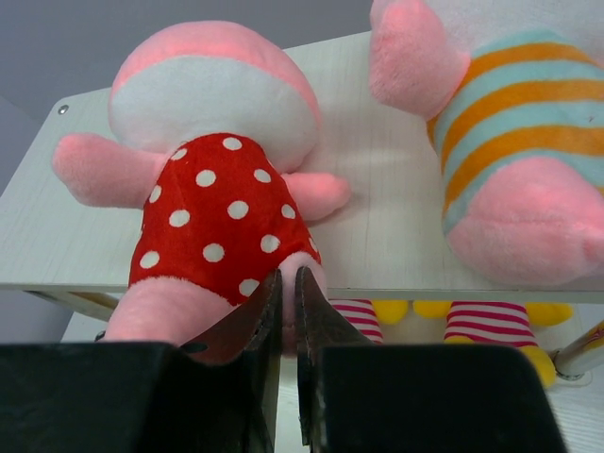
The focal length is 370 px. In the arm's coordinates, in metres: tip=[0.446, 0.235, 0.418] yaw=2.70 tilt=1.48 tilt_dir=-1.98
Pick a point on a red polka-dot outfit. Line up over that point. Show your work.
Red polka-dot outfit: at (223, 222)
Spot straight below the gripper: (290, 277)
Gap right in the picture ≈ -0.018 m
Gap up in the picture ≈ 0.016 m
Picture right, in the arm's axes = (cos(yaw), sin(yaw)) = (cos(2.70), sin(2.70)) = (-0.904, 0.427)
Picture up, in the arm's axes = (-sin(yaw), cos(yaw)) = (-0.427, -0.904)
Move = gap right × picture right + gap up × picture up = -0.018 × (-0.904, 0.427) + 0.016 × (-0.427, -0.904) = (0.009, -0.022) m
Goal = tip + move = (0.446, 0.235) + (0.009, -0.022) = (0.455, 0.213) m
Distance to move = √(0.009² + (-0.022)²) = 0.024 m
Lined up before the move (within 0.02 m)? 0.024 ≥ 0.02, so no
